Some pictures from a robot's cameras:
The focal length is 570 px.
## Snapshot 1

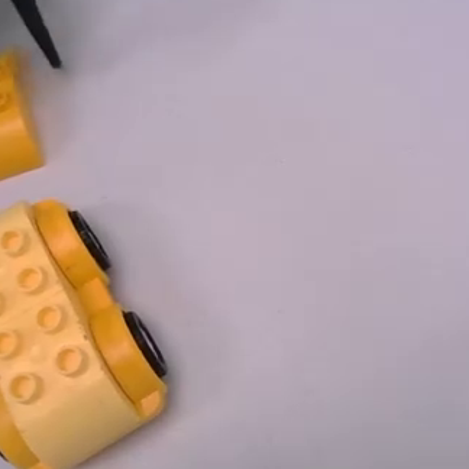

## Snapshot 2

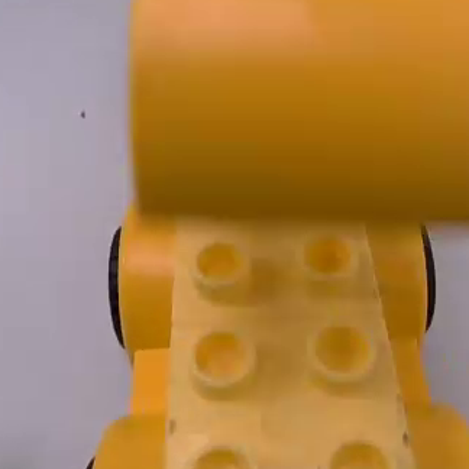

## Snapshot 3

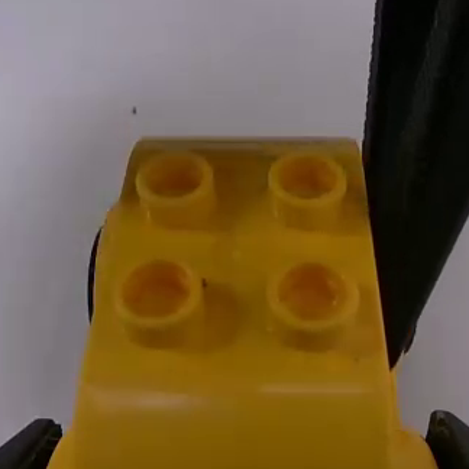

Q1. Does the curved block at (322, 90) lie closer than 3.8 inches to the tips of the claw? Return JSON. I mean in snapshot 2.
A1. {"value": true}

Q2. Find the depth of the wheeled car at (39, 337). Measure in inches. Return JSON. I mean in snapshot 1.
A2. {"value_in": 7.2}

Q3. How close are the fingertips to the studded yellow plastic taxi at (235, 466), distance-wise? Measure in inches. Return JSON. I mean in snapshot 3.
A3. {"value_in": 1.5}

